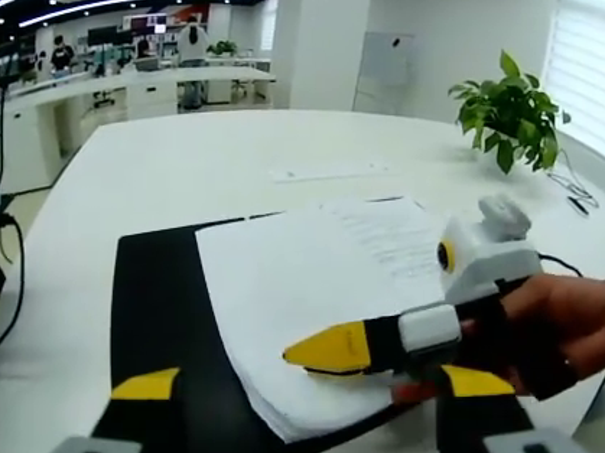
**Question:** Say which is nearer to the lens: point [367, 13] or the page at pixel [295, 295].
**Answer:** The page at pixel [295, 295]

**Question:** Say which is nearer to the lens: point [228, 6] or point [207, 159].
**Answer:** Point [207, 159]

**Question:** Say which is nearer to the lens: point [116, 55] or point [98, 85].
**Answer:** Point [98, 85]

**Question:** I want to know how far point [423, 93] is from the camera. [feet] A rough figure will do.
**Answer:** 9 ft

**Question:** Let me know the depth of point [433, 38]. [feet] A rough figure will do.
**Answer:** 8 ft

